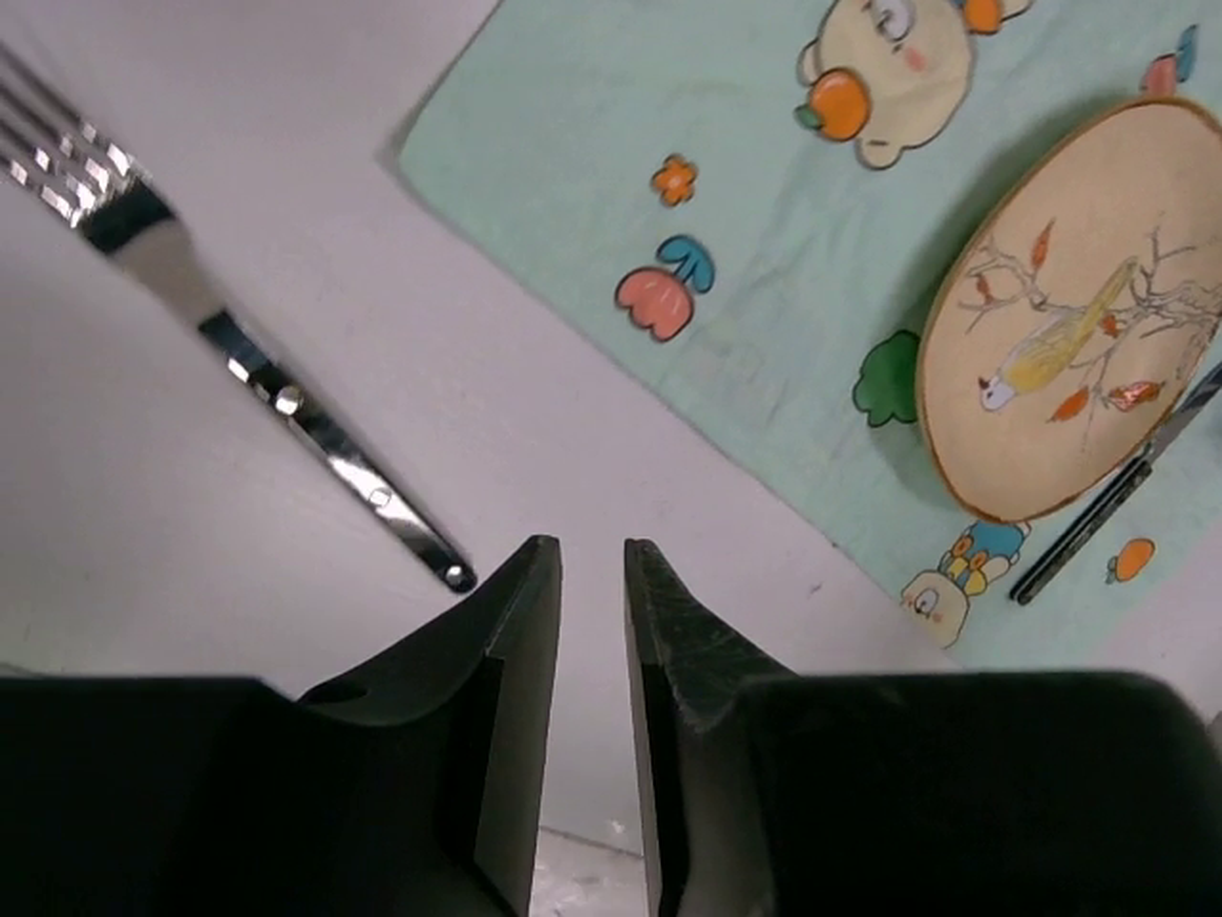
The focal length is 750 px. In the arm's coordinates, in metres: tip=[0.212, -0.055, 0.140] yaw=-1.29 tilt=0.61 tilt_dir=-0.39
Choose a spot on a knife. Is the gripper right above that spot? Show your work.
Knife: at (1117, 495)
Where the gripper would land: (448, 371)
Offset right in the image ≈ 0.401 m
Offset up in the image ≈ -0.130 m
Image right, in the arm's axes = (cos(yaw), sin(yaw)) = (cos(-1.29), sin(-1.29)) = (0.277, -0.961)
Image up, in the arm's axes = (-sin(yaw), cos(yaw)) = (0.961, 0.277)
Move = offset right · image right + offset up · image up = 0.401 · (0.277, -0.961) + (-0.130) · (0.961, 0.277) = (-0.014, -0.421) m
Target = tip + move = (0.212, -0.055) + (-0.014, -0.421) = (0.198, -0.476) m
Length of the move = √((-0.014)² + (-0.421)²) = 0.421 m
Lined up (within 0.02 m)? 0.421 ≥ 0.02, so no
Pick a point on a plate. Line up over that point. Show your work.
Plate: at (1072, 325)
Where the gripper would land: (448, 371)
Offset right in the image ≈ 0.302 m
Offset up in the image ≈ -0.011 m (as if seen from straight overhead; perspective puts the point's pixel above the landing spot)
Image right, in the arm's axes = (cos(yaw), sin(yaw)) = (cos(-1.29), sin(-1.29)) = (0.277, -0.961)
Image up, in the arm's axes = (-sin(yaw), cos(yaw)) = (0.961, 0.277)
Move = offset right · image right + offset up · image up = 0.302 · (0.277, -0.961) + (-0.011) · (0.961, 0.277) = (0.073, -0.293) m
Target = tip + move = (0.212, -0.055) + (0.073, -0.293) = (0.285, -0.348) m
Length of the move = √(0.073² + (-0.293)²) = 0.302 m
Already lined up (within 0.02 m)? 0.302 ≥ 0.02, so no
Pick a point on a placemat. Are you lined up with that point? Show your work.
Placemat: at (739, 190)
Where the gripper would land: (448, 371)
Offset right in the image ≈ 0.111 m
Offset up in the image ≈ 0.056 m
Image right, in the arm's axes = (cos(yaw), sin(yaw)) = (cos(-1.29), sin(-1.29)) = (0.277, -0.961)
Image up, in the arm's axes = (-sin(yaw), cos(yaw)) = (0.961, 0.277)
Move = offset right · image right + offset up · image up = 0.111 · (0.277, -0.961) + 0.056 · (0.961, 0.277) = (0.085, -0.091) m
Target = tip + move = (0.212, -0.055) + (0.085, -0.091) = (0.297, -0.146) m
Length of the move = √(0.085² + (-0.091)²) = 0.125 m
Lined up (within 0.02 m)? 0.125 ≥ 0.02, so no
